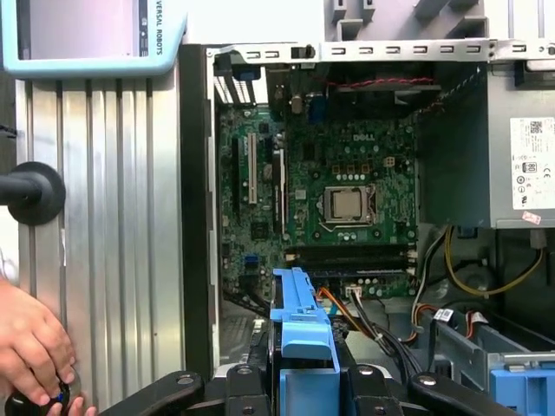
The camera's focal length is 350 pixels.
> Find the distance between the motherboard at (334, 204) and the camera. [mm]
~424 mm.
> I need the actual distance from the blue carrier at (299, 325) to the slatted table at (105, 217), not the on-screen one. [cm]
~39.1 cm.
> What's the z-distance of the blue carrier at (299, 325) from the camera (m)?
~0.139 m.
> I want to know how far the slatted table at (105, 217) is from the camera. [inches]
~17.7 in.
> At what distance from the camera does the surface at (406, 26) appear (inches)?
~17.2 in.
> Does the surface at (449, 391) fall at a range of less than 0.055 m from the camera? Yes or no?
No.
